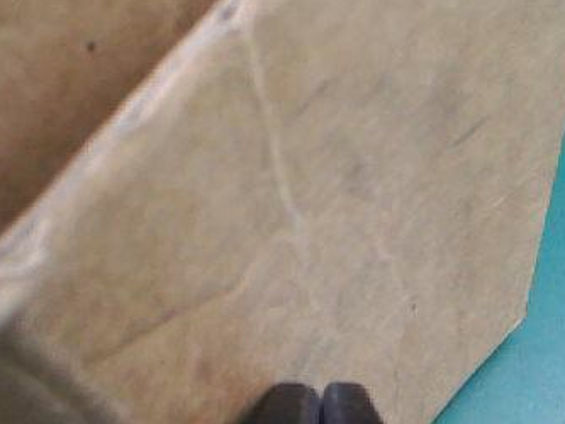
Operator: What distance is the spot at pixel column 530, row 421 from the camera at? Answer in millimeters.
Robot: 237 millimeters.
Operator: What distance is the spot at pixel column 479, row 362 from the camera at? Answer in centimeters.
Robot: 23.9 centimeters.
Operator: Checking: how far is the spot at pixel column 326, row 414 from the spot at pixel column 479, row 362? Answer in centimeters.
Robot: 14.3 centimeters.
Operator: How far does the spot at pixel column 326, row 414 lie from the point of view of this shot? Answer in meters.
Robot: 0.107 meters.
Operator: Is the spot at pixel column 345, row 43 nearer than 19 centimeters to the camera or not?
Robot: Yes.
